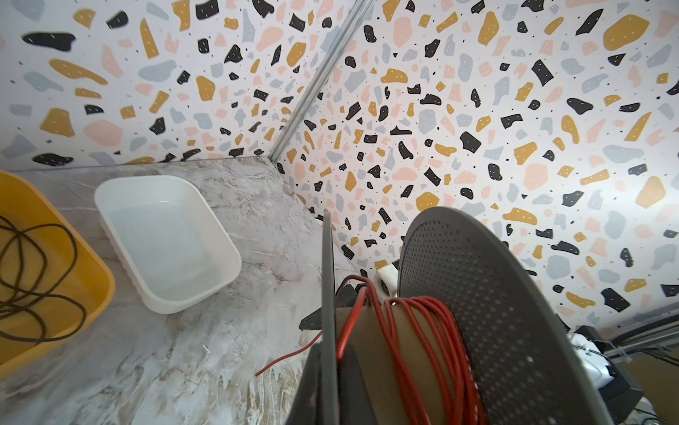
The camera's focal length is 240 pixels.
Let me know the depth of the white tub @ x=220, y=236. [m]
0.489 m
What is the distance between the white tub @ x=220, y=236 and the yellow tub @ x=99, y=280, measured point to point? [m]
0.189 m
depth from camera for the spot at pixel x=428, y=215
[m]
0.134 m
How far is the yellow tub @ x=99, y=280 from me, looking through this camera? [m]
0.331 m
